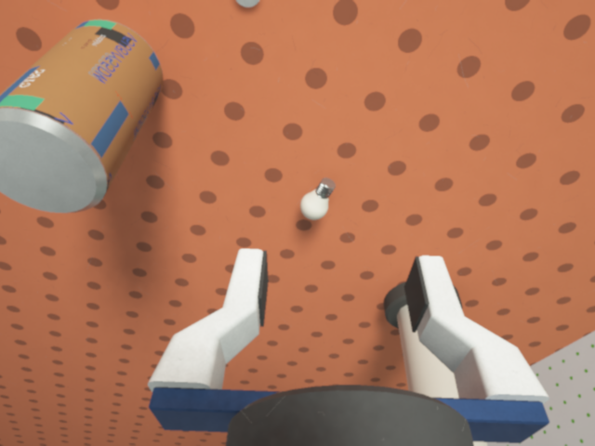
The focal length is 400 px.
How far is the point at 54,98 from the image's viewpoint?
7.71 inches

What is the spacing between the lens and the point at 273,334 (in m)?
0.556

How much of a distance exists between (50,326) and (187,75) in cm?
44.6

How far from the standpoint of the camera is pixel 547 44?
270mm

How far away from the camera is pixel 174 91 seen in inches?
11.90

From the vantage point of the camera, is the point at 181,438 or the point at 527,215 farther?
the point at 181,438

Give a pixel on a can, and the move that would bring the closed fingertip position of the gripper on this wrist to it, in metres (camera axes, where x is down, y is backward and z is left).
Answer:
(68, 119), offset (-0.067, -0.045, 0.125)

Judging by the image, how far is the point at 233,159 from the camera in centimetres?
34.6

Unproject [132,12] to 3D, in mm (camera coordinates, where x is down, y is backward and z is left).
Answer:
(-138, -264, 108)

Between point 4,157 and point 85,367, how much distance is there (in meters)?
0.554

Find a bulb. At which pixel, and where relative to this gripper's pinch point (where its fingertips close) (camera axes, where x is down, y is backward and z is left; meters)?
[317, 200], offset (-0.037, -0.202, -0.002)

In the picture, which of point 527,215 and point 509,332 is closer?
point 527,215

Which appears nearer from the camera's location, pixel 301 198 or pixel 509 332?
pixel 301 198

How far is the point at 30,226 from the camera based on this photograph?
1.353ft

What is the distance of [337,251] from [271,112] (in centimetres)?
17.5

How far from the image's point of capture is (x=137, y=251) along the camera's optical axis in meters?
0.436

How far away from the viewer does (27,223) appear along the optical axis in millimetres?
410

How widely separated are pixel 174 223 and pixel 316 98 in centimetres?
19.6

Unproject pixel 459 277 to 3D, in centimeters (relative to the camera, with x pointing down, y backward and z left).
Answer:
(6.2, -45.5, -18.5)
